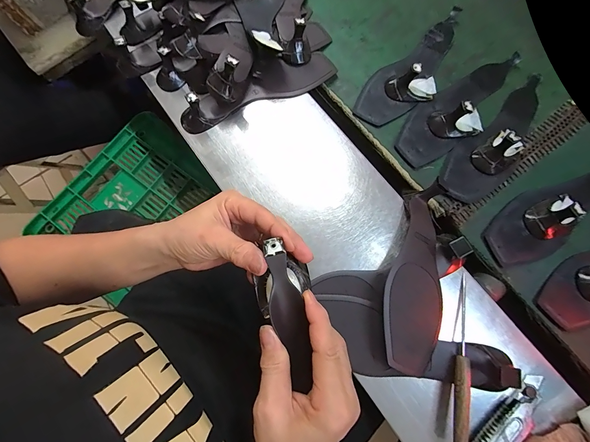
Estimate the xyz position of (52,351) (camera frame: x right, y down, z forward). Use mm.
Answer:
(-153, 82, 184)

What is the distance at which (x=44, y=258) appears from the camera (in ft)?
0.93

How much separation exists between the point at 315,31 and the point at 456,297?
1.566ft

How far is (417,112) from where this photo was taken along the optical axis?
1.518 feet

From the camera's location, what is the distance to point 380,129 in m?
0.46

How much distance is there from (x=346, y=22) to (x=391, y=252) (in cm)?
41.3

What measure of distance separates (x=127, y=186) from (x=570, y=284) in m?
0.84

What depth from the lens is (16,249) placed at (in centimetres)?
29.3

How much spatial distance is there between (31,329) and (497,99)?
630 mm

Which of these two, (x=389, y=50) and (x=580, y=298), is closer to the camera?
(x=580, y=298)

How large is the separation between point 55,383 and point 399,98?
0.52 meters

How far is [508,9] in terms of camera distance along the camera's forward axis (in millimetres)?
520

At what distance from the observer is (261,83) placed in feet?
1.50

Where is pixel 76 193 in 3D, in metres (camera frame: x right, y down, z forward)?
(-0.503, -0.064, 0.671)

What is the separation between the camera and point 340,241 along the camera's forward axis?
0.40 meters

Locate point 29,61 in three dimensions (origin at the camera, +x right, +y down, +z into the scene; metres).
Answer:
(-0.595, -0.357, 0.652)

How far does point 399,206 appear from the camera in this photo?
0.41 m

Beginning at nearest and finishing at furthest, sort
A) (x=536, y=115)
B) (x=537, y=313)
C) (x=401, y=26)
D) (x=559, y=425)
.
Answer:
(x=559, y=425), (x=537, y=313), (x=536, y=115), (x=401, y=26)

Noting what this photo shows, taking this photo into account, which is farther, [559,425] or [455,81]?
[455,81]

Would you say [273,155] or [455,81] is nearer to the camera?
[273,155]

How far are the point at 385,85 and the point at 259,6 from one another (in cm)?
24.8

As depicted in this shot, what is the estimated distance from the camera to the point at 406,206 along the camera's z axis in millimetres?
405

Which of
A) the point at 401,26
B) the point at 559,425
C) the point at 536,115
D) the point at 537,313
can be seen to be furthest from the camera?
the point at 401,26
